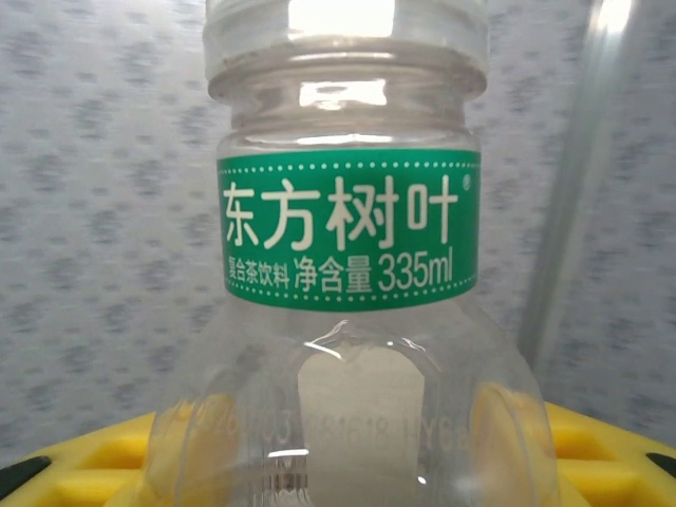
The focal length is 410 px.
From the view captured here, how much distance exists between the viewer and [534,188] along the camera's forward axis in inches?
22.45

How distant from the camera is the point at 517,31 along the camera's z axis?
19.63 inches

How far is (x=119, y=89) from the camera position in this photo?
0.469 metres

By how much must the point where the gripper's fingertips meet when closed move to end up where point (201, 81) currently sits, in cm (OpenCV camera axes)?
(-16.2, -23.6, 38.4)

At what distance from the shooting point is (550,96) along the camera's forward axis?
0.530 metres

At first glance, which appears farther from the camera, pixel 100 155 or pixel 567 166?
pixel 567 166

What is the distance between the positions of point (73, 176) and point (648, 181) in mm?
664

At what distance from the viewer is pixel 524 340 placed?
0.635 metres

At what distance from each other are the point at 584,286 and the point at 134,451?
597mm

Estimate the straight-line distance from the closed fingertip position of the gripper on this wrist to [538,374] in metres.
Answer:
0.635

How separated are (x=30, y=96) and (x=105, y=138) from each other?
0.086m

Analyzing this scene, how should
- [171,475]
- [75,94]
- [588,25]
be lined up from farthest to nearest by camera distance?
[588,25] > [75,94] > [171,475]

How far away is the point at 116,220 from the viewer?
1.694 feet

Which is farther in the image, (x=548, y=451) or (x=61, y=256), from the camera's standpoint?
(x=61, y=256)

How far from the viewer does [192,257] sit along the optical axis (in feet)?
1.785

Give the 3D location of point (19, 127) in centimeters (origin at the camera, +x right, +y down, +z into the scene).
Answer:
(-36.7, -14.6, 46.9)

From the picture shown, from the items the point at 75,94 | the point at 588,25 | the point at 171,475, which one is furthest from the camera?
the point at 588,25

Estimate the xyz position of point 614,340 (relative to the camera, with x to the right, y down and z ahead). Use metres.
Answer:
(0.333, 0.105, 0.495)

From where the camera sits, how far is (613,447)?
0.064 meters

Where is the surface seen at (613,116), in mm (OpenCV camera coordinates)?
(333, -167, 497)

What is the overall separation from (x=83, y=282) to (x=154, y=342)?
0.123 meters

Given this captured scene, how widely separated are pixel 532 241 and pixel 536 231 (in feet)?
0.048

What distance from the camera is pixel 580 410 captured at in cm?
54.8

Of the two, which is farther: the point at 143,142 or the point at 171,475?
the point at 143,142

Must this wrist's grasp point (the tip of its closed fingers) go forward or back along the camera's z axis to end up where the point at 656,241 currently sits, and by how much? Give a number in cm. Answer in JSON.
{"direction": "forward", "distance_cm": 34.8}

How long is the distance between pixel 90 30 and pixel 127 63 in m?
0.047

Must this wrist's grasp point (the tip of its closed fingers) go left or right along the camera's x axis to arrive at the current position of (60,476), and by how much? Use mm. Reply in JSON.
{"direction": "left", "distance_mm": 41}
